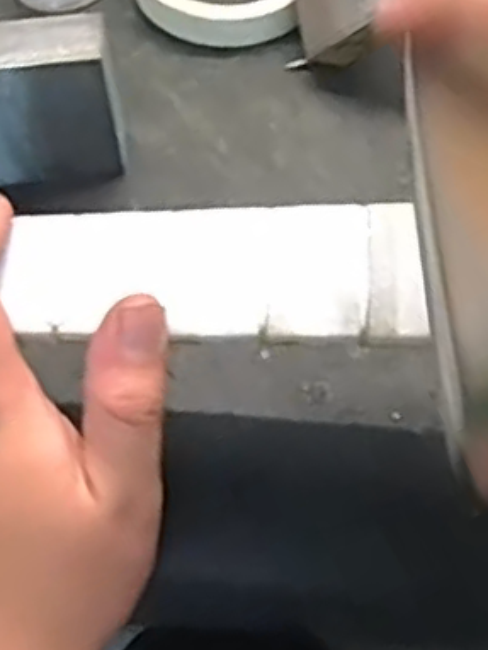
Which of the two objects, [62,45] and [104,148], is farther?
[104,148]

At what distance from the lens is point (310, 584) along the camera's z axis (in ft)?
1.177

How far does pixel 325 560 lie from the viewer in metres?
0.362

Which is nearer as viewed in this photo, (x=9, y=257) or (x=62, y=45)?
(x=9, y=257)

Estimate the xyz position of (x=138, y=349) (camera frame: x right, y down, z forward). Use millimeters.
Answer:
(-31, 7, 286)

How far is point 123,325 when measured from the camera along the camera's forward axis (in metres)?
0.283

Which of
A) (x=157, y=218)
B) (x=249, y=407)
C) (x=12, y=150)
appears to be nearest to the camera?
(x=157, y=218)

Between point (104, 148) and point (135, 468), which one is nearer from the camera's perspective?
point (135, 468)

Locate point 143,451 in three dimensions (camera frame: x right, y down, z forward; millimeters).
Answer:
(-30, 37, 293)

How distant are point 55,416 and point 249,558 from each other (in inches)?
3.96

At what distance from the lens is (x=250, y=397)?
1.190 ft

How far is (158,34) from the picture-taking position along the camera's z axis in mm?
464

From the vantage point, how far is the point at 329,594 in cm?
36.0

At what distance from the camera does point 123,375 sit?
0.935 ft

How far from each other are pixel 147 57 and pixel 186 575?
9.37 inches

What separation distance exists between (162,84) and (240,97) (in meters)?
0.037

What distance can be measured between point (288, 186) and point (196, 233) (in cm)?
10.9

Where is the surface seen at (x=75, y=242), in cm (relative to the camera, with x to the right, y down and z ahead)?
(-5.5, -2.7, 31.8)

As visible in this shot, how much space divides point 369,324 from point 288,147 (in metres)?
0.157

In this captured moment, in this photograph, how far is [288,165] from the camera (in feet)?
1.377

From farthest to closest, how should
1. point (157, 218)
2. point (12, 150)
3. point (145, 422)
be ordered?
point (12, 150) > point (157, 218) > point (145, 422)

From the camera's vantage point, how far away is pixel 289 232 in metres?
0.308
